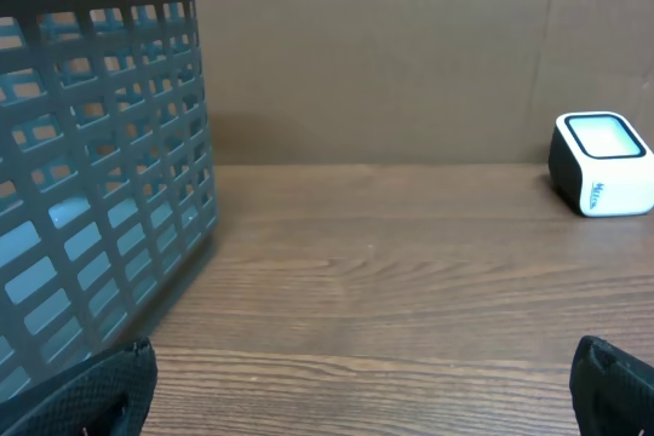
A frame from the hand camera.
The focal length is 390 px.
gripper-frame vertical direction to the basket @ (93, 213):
down
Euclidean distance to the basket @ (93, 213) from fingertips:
22.2 cm
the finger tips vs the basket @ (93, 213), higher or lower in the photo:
lower
